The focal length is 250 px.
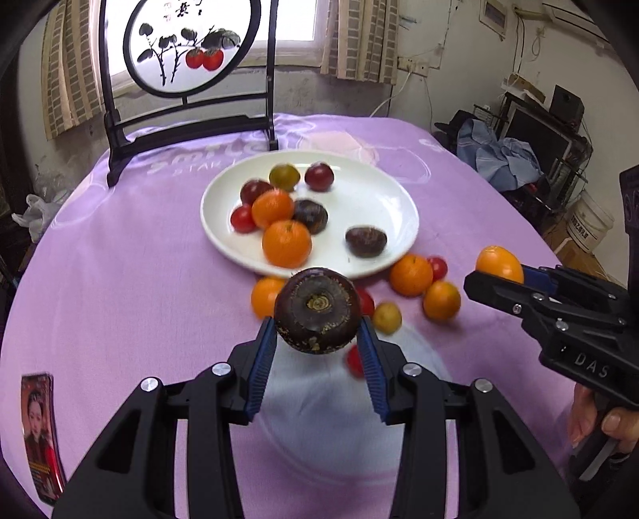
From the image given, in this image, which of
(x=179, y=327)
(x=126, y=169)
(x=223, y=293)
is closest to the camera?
(x=179, y=327)

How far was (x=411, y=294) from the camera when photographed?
0.717 ft

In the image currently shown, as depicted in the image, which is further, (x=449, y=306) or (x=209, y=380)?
(x=449, y=306)

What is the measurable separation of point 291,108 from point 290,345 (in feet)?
3.75

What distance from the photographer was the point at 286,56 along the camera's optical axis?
76.5 centimetres

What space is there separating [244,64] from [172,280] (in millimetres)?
1015

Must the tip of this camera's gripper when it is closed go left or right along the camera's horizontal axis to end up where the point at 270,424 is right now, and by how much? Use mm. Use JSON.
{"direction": "left", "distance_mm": 32}

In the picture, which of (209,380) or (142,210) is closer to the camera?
(209,380)

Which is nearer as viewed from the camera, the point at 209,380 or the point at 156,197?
the point at 209,380

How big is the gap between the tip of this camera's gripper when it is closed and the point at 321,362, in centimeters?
6.9

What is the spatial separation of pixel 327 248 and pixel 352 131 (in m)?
0.38

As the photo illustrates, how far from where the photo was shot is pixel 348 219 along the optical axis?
0.971 ft

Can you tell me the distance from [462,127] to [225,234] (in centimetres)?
118.4

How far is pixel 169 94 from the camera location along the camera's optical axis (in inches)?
13.05

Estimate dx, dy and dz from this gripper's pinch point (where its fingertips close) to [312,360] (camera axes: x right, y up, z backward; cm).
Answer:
(-0.3, -4.3, -5.4)

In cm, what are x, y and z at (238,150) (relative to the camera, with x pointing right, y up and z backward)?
(-14.7, 21.2, -41.4)

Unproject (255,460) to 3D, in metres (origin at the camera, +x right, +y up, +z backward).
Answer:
(-0.042, -0.137, -0.126)

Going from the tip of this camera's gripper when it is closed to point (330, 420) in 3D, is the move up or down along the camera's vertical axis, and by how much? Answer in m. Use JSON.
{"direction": "down", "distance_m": 0.079}

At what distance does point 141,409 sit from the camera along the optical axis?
0.05 m

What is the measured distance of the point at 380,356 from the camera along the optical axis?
0.09 m

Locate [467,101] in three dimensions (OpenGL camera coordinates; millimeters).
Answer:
(903, 963, -1014)

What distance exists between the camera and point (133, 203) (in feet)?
0.97

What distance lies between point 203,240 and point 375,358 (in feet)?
0.78

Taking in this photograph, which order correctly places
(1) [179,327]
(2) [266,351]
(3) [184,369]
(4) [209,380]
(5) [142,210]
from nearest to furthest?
(4) [209,380] < (2) [266,351] < (3) [184,369] < (1) [179,327] < (5) [142,210]

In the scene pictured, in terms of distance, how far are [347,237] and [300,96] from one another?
3.310 ft

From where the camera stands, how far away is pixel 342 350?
0.19m

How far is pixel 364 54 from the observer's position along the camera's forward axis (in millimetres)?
681
